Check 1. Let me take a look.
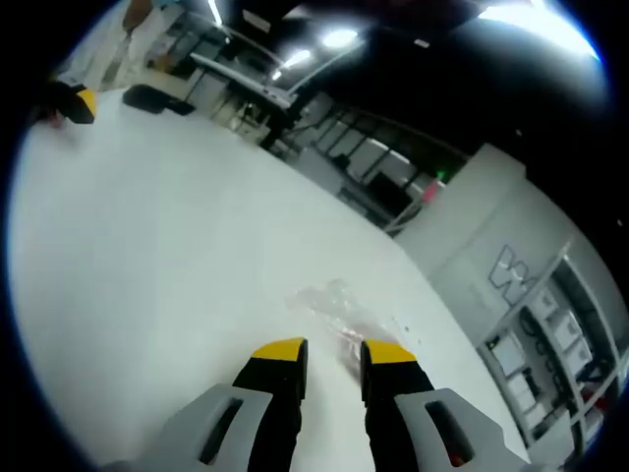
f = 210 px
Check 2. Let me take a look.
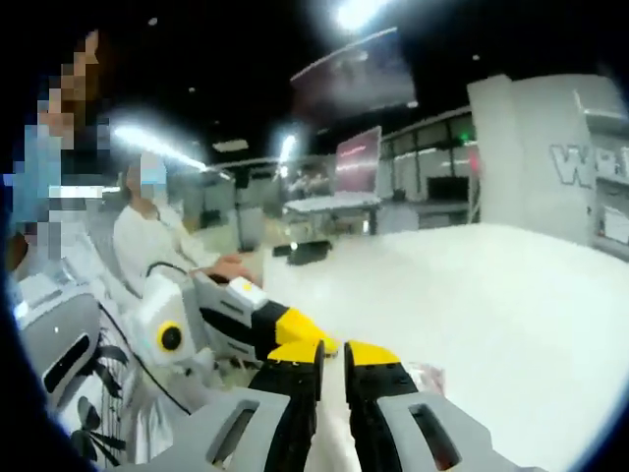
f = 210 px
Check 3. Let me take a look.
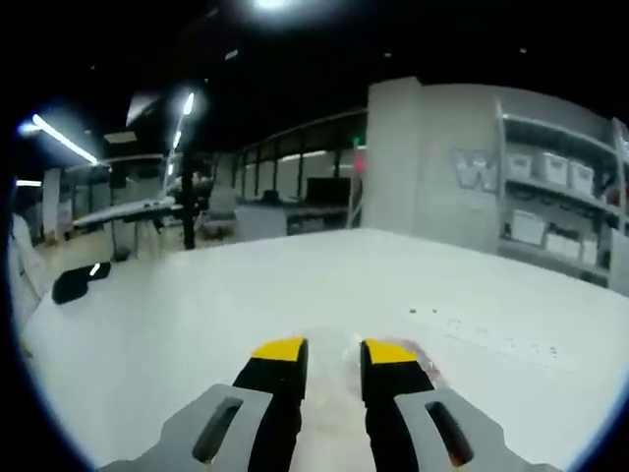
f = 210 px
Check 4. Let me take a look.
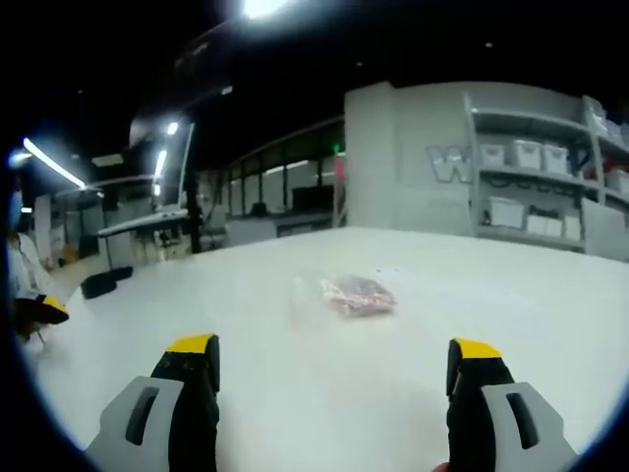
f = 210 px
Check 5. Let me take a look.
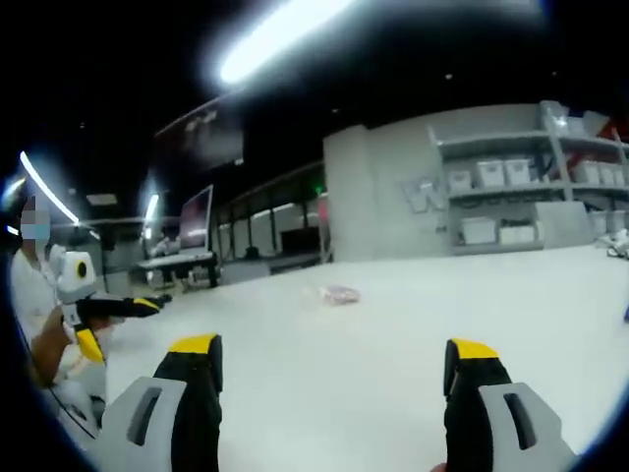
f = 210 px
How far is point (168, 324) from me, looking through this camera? Maybe 302mm.
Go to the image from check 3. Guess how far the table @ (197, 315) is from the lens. 208mm or so.
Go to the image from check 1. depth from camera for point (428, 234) Its depth is about 2302mm.
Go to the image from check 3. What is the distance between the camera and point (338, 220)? Close to 2542mm.
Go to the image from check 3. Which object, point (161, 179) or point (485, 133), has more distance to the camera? I think point (485, 133).
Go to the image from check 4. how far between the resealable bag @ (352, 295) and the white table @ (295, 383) They're about 124mm apart.
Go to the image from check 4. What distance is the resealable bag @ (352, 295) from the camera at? I'd say 233mm.
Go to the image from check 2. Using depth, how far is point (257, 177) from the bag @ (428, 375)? About 4536mm, straight-line.
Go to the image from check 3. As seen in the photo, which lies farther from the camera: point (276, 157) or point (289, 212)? Point (276, 157) is farther.
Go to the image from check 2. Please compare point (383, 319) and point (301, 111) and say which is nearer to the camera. The closer one is point (383, 319).
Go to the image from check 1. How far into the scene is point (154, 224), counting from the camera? I'd say 110mm.
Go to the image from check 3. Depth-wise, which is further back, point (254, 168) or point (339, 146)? Point (254, 168) is more distant.
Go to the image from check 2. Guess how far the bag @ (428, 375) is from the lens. Close to 152mm.
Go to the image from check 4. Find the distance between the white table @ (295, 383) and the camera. 132mm or so.
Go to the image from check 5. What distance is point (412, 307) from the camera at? The depth is 351mm.
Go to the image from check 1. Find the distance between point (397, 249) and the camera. I'd say 833mm.
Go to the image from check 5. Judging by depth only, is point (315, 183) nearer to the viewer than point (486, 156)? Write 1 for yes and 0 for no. 0
